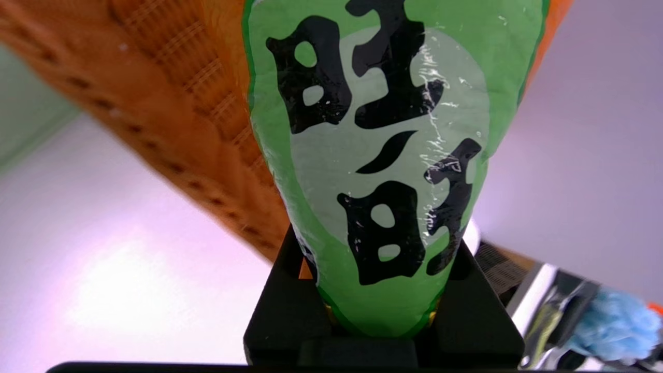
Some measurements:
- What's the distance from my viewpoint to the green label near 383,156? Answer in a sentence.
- The green label near 383,156 sits 55 millimetres from the camera.
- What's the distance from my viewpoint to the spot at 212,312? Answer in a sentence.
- The spot at 212,312 sits 271 millimetres from the camera.
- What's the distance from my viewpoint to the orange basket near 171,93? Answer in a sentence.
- The orange basket near 171,93 sits 208 millimetres from the camera.
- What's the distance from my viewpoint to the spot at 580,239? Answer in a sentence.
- The spot at 580,239 sits 362 millimetres from the camera.
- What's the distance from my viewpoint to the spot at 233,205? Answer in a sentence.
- The spot at 233,205 sits 180 millimetres from the camera.
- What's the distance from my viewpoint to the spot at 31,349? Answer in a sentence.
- The spot at 31,349 sits 212 millimetres from the camera.
